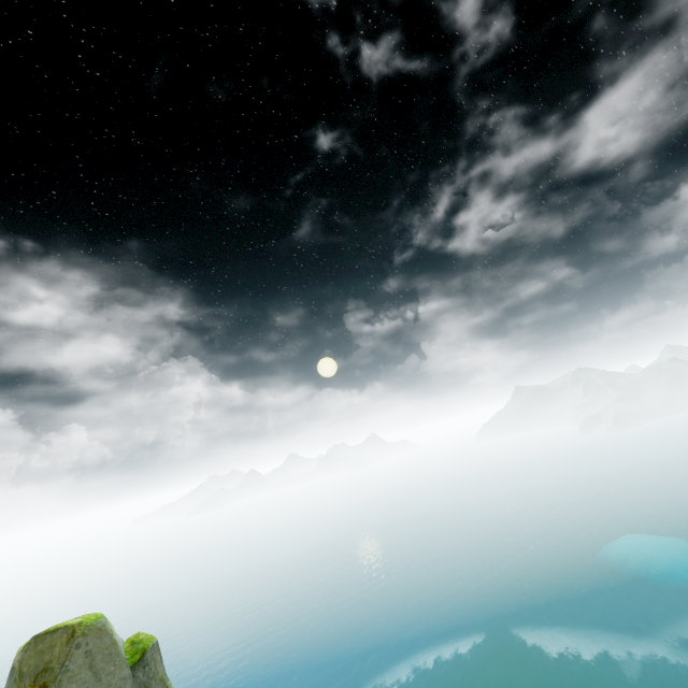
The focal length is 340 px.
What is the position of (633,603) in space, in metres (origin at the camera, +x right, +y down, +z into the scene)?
(56.16, 50.33, 66.69)

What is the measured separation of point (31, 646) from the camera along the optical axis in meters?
9.05

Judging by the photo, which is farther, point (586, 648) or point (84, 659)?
point (586, 648)

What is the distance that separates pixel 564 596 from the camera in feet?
253

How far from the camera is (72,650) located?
9047 millimetres

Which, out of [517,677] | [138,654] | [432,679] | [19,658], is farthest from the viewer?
[432,679]

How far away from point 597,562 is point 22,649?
10653 cm

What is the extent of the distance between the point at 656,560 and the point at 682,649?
56.8 ft

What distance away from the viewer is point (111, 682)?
9.25m

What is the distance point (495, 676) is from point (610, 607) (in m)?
30.8

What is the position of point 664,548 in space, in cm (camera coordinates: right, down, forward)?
(6646, 4242, 7125)

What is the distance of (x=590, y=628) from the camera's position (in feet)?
211

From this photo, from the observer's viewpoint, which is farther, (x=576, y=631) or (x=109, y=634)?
(x=576, y=631)

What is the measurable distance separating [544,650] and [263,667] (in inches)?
2364

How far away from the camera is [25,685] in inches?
335

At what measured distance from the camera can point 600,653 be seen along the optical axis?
58.4 metres

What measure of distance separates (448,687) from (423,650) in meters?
7.87

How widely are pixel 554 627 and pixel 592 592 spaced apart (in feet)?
51.6

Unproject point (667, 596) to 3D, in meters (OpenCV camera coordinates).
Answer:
(58.96, 46.01, 62.78)

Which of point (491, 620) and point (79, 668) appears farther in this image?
point (491, 620)

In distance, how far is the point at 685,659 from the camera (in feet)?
176

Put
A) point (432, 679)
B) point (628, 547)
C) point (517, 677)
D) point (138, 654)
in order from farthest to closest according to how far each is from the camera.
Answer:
point (628, 547)
point (432, 679)
point (517, 677)
point (138, 654)

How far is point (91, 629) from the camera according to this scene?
31.6 feet
